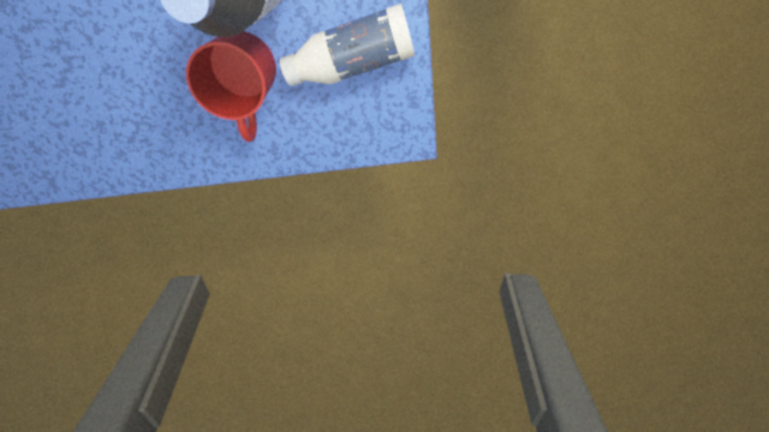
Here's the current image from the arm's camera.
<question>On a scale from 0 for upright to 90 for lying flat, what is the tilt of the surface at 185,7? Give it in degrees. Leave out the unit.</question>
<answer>90</answer>
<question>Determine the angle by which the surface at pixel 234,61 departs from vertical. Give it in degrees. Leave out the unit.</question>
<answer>90</answer>
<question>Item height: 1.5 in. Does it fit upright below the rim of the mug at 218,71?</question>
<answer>Yep</answer>
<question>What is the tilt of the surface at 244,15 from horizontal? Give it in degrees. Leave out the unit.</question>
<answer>60</answer>
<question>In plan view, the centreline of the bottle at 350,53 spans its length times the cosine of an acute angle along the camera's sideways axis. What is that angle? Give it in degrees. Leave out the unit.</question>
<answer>18</answer>
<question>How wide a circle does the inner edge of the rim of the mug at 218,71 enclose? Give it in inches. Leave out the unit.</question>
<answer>2.8</answer>
